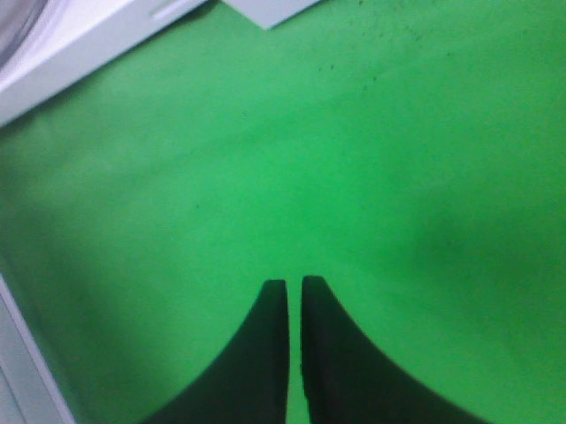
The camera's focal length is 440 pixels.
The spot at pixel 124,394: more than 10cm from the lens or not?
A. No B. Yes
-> B. Yes
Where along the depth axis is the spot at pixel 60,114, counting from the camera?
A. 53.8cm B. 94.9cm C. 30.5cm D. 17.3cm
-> C. 30.5cm
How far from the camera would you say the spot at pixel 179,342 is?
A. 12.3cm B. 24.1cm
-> B. 24.1cm
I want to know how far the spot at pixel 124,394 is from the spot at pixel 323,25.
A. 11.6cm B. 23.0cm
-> B. 23.0cm
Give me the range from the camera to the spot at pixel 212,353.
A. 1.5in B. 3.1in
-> B. 3.1in
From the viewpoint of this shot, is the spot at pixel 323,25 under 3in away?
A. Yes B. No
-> B. No
